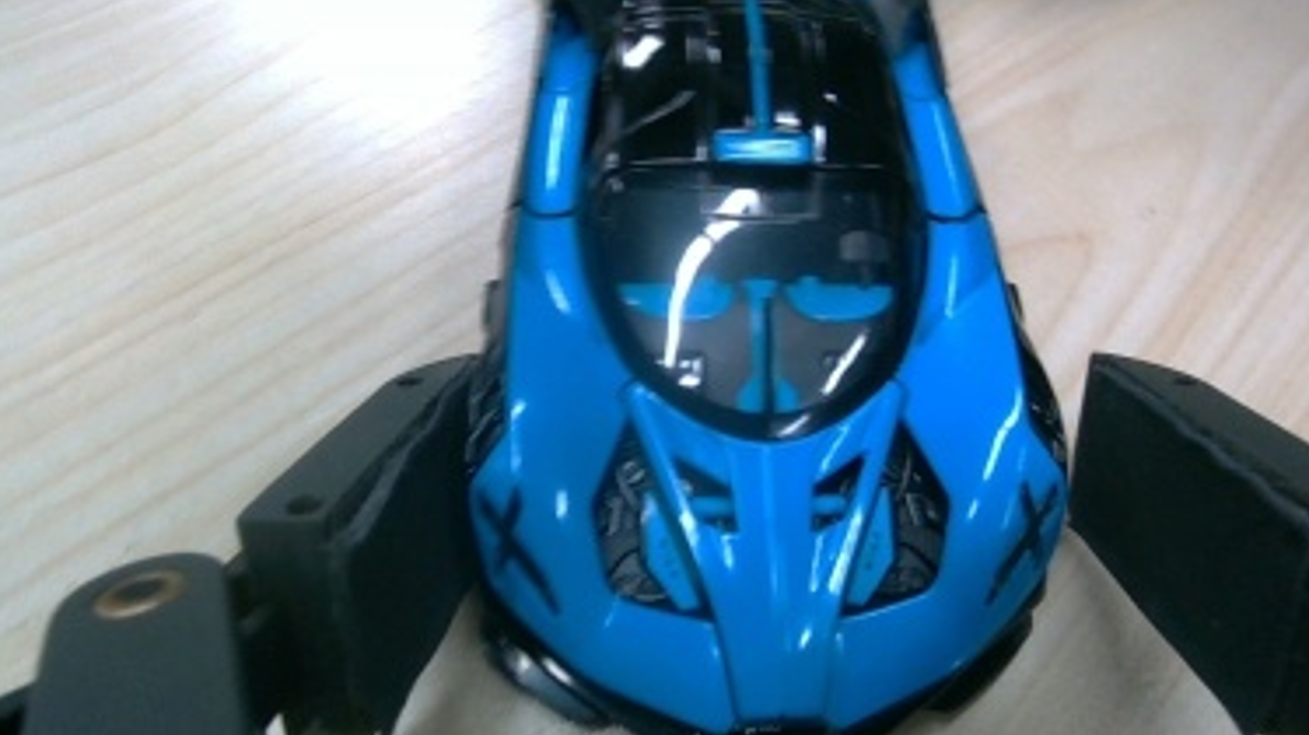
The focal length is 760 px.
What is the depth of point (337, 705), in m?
0.063
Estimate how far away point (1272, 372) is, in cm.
12.3
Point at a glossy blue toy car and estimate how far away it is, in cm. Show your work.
Pixel: (768, 446)
Edges: (488, 348), (1027, 348)
Apparent span = 1027 - 488 = 539 px
Actual span ~ 5.8 cm
Depth = focal length * actual span / apparent span = 760 * 5.8 / 539 = 8.2 cm
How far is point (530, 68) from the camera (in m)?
0.147
